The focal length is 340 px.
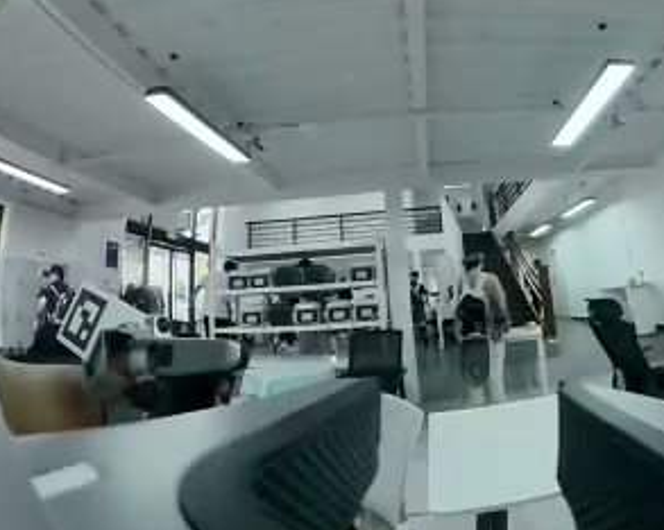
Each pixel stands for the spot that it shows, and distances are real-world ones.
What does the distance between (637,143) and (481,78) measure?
8.870ft

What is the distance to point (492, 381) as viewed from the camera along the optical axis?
281.2 cm

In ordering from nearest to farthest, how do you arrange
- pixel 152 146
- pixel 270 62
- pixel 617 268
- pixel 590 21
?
1. pixel 590 21
2. pixel 270 62
3. pixel 152 146
4. pixel 617 268

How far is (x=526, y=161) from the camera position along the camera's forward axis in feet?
12.230

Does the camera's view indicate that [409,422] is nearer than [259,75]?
Yes

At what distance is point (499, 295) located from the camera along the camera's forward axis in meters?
2.837

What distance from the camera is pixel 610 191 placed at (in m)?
4.198

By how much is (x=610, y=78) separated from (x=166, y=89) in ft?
9.474

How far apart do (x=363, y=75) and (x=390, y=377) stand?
242.3 cm

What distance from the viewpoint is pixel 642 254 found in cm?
362.6

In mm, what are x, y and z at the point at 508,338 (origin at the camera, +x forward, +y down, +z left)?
(3055, 782, -1678)

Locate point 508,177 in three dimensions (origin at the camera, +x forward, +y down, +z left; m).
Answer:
(3.802, -1.094, -2.177)

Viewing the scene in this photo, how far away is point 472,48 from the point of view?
6.380 feet

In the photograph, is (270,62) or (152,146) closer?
(270,62)

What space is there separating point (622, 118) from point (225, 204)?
4.791 metres

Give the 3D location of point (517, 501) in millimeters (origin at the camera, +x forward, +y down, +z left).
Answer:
(612, 541, -356)

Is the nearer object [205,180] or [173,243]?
[205,180]

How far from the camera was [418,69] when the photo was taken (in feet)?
6.568

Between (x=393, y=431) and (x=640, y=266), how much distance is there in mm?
5058

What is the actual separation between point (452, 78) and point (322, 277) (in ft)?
8.212

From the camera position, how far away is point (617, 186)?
4.043m

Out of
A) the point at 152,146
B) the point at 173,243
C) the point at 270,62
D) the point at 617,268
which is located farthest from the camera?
the point at 173,243

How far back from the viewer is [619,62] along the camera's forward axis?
4.282ft
